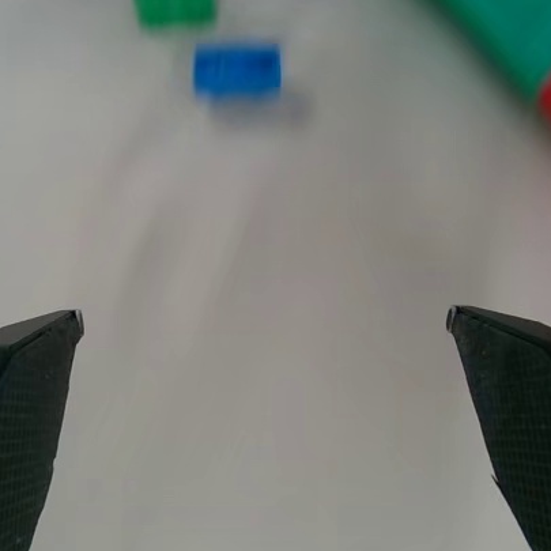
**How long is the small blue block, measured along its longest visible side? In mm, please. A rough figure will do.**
about 31 mm

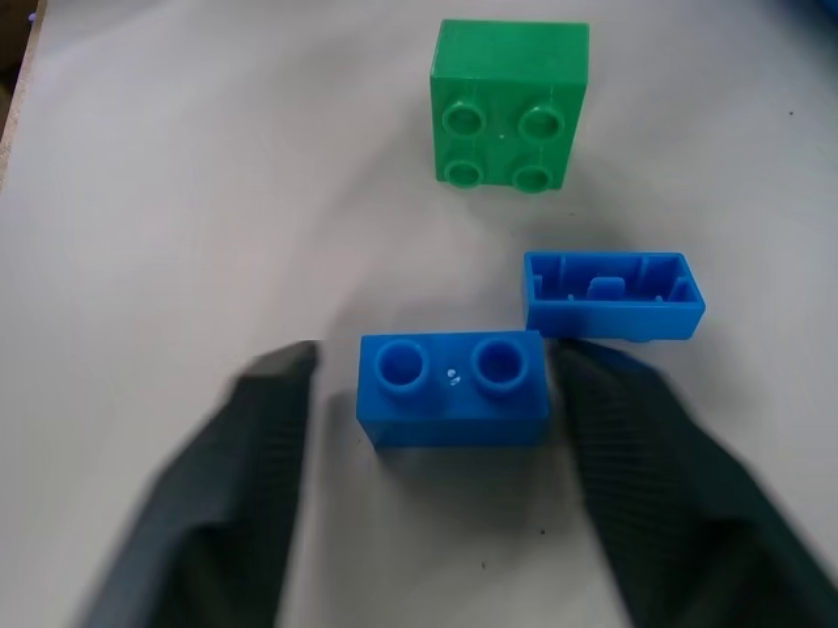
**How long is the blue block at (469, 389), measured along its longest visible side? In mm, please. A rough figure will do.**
about 31 mm

